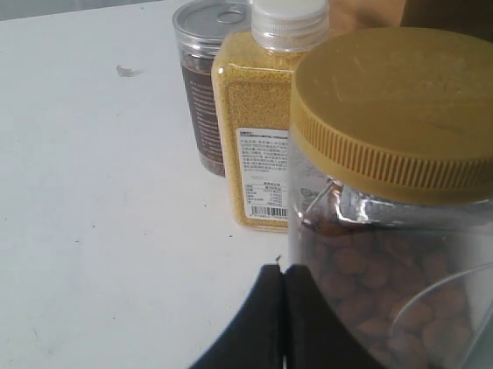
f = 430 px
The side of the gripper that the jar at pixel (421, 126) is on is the right.
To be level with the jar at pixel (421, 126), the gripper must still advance 30 millimetres.
